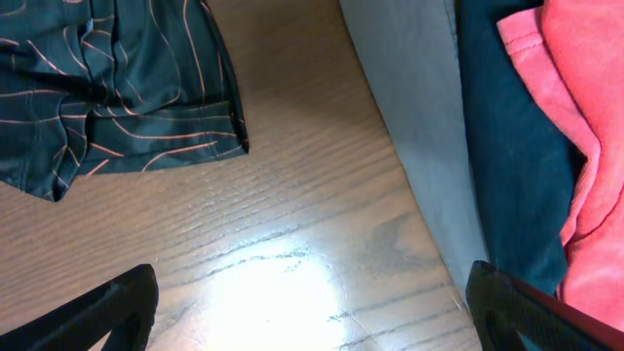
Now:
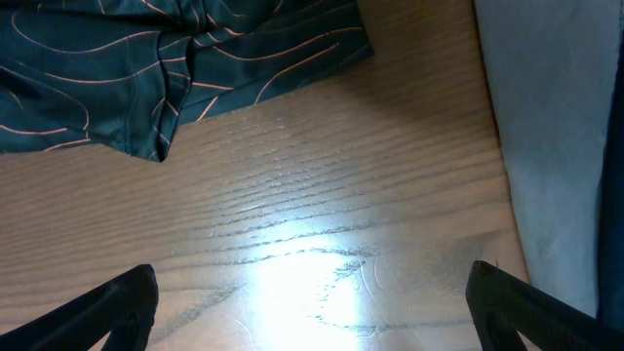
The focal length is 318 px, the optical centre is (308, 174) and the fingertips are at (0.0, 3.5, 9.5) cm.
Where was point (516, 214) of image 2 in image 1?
[415, 196]
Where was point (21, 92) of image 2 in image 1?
out of view
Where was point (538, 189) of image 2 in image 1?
[424, 171]
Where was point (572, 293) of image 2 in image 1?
[467, 254]
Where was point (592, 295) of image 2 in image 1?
[483, 252]
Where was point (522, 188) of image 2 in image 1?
[414, 174]
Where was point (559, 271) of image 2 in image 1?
[453, 236]
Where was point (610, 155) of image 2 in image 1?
[470, 137]
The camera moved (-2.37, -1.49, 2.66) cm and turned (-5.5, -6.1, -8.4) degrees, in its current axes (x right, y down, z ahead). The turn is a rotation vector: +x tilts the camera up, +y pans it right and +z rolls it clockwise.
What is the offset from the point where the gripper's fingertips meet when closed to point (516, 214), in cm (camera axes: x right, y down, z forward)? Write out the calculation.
Match in image 1: (415, 196)
Lens distortion: small
Corrected for the turn = (415, 196) rotated by (5.5, 6.1, 8.4) degrees = (451, 184)
Shift in x = 451 - 516 = -65 px
Pixels from centre = 451 - 308 = 143 px
Depth = (focal length * move right - pixels from centre * move ahead) / shift = (318 * (-2.37) - 143 * 2.66) / (-65) = (-753.66 - 380.38) / (-65) = -1134.04 / (-65) = 17.4 cm
Right of the camera = (x - centre x) * depth / focal length = (516 - 308) * 17.4 / 318 = 11.4 cm
Down from the camera = (y - centre y) * depth / focal length = (214 - 174) * 17.4 / 318 = 2.2 cm
From the fingertips = (right, down, depth) - fingertips = (11.4, 2.2, 17.4) - (0.0, 3.5, 9.5) = (11.4, -1.3, 7.9) cm
If I closed now, would that point be between the fingertips? no
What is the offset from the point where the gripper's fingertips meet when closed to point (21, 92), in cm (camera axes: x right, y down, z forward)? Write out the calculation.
Match in image 1: out of view, so can't triangulate
Depth by eye ≈ 19.4 cm
Right of the camera ≈ -17.8 cm
Down from the camera ≈ -5.1 cm
From the fingertips = (right, down, depth) - fingertips = (-17.8, -5.1, 19.4) - (0.0, 3.5, 9.5) = (-17.8, -8.6, 9.9) cm
If I closed now, would that point be between the fingertips? no
